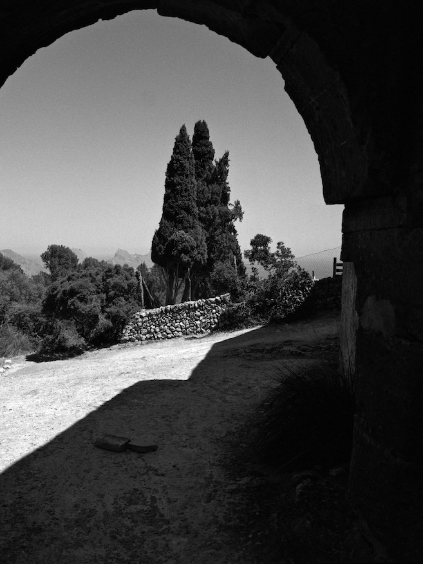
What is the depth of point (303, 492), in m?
3.23
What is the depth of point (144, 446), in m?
5.00
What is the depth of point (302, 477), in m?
3.52
